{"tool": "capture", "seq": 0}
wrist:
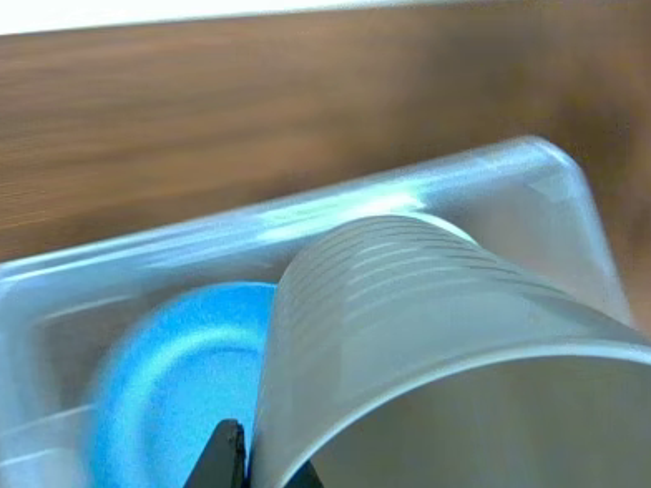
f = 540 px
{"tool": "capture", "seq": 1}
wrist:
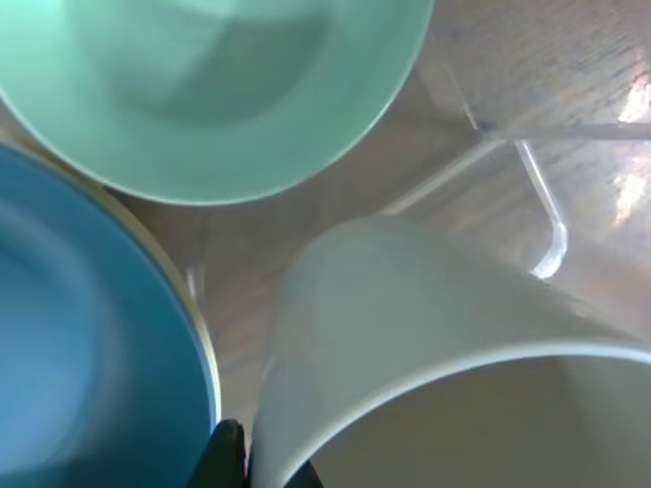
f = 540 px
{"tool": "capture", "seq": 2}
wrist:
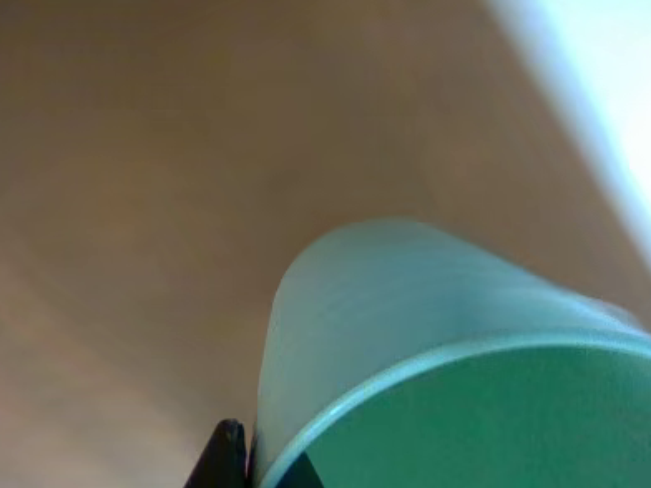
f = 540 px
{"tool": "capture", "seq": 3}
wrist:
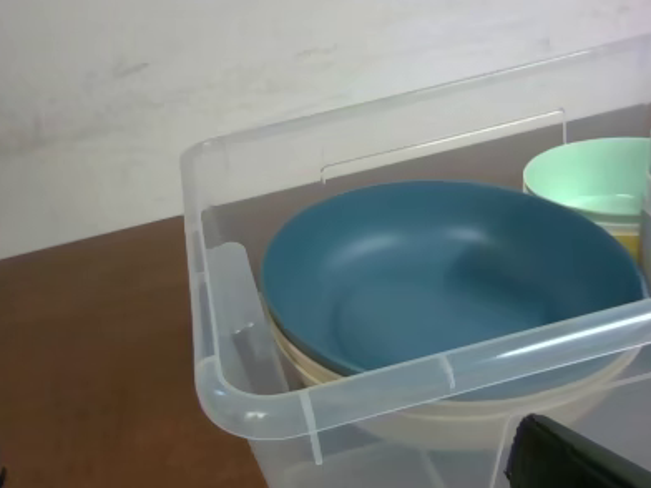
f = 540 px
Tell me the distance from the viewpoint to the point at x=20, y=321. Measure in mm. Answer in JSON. {"value_mm": 457}
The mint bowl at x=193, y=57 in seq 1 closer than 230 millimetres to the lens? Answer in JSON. {"value": true}
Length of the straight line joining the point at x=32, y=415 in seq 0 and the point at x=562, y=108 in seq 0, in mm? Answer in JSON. {"value_mm": 588}
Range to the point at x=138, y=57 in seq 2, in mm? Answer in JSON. {"value_mm": 314}
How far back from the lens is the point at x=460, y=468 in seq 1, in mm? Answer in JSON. {"value_mm": 138}
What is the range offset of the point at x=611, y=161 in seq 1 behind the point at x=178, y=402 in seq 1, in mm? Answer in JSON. {"value_mm": 70}
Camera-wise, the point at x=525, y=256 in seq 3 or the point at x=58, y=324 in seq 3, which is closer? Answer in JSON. {"value": "point at x=525, y=256 in seq 3"}
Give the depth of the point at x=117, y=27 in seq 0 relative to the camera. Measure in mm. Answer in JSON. {"value_mm": 427}
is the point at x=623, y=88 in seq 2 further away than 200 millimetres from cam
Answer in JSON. {"value": true}
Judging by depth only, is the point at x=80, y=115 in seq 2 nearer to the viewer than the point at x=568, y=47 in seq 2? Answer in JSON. {"value": true}
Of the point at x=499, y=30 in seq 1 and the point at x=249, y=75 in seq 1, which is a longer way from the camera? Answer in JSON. {"value": "point at x=499, y=30 in seq 1"}
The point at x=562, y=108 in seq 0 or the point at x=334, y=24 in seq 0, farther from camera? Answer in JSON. {"value": "point at x=562, y=108 in seq 0"}
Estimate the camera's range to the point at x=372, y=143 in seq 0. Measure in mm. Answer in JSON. {"value_mm": 505}
